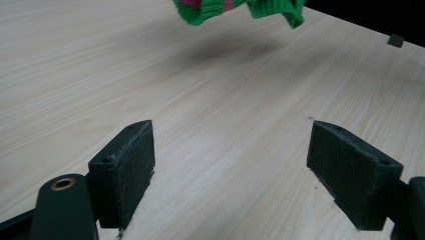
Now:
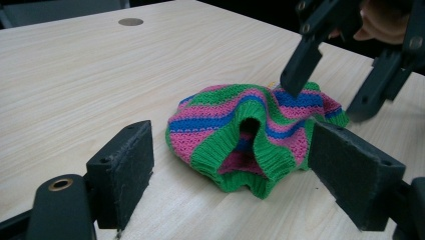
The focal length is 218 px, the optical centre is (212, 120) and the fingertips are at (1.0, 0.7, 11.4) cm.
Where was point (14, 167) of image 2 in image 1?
[3, 147]
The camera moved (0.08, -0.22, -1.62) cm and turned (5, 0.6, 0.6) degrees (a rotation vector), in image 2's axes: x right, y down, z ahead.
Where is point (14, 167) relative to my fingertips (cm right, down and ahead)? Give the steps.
In image 1: (3, 147)
Lens distortion: small
Corrected for the turn = (3, 147) rotated by (-5, -0.6, -0.6) degrees = (-4, 169)
Shift in x = -4 − 14 = -18 px
Pixels from centre = -4 − 212 = -216 px
Depth = (focal length × move right − pixels from centre × move ahead) / shift = (218 × 0.08 − (-216) × (-1.62)) / (-18) = (17.44 − 349.92) / (-18) = -332.48 / (-18) = 18.5 cm
Right of the camera ≈ -17.0 cm
Down from the camera ≈ 4.1 cm
From the fingertips = (right, down, depth) − fingertips = (-17.0, 4.1, 18.5) − (1.0, 0.7, 11.4) = (-18.0, 3.4, 7.1) cm
Between the fingers? no
